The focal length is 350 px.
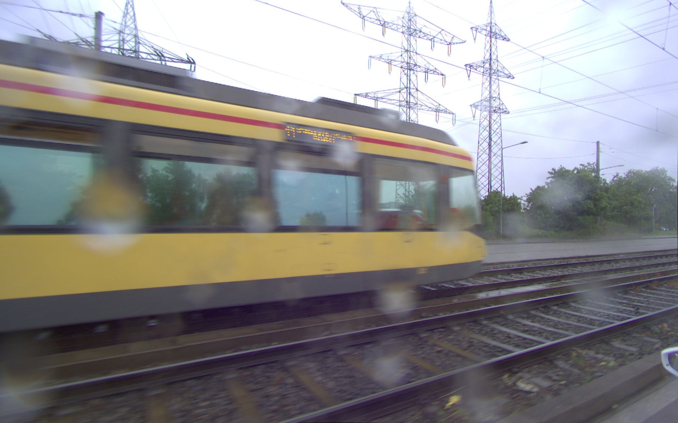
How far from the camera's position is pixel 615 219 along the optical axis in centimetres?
5172

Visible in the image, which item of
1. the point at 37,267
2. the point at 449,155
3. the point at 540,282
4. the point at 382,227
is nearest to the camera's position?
the point at 37,267

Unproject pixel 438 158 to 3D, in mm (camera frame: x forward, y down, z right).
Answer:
(6797, -1044, 1892)

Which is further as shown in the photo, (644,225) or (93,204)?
(644,225)

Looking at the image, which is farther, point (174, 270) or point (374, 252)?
point (374, 252)

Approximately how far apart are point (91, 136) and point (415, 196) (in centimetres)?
485

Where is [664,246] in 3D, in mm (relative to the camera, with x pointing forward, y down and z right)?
(20191, 1844, 18768)

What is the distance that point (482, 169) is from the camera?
7592mm

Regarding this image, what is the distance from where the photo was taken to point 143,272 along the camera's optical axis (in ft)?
13.7

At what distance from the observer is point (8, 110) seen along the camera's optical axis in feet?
11.9

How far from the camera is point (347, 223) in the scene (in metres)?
5.70

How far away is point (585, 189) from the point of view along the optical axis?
39.6m

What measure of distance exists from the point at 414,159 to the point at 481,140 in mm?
2543

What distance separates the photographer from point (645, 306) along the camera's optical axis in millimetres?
6818

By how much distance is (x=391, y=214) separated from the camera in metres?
6.11

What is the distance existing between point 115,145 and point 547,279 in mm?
10290

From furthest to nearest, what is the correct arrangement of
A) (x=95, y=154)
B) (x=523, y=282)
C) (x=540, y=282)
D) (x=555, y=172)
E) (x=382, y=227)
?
(x=555, y=172)
(x=523, y=282)
(x=540, y=282)
(x=382, y=227)
(x=95, y=154)

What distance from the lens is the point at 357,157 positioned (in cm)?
580

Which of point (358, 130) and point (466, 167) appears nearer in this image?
point (358, 130)

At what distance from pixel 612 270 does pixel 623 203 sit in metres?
52.0

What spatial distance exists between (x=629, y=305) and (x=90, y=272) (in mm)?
8998

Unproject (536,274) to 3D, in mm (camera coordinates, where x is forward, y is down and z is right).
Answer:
(10656, 1779, 5971)

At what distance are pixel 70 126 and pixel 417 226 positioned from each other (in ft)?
17.1
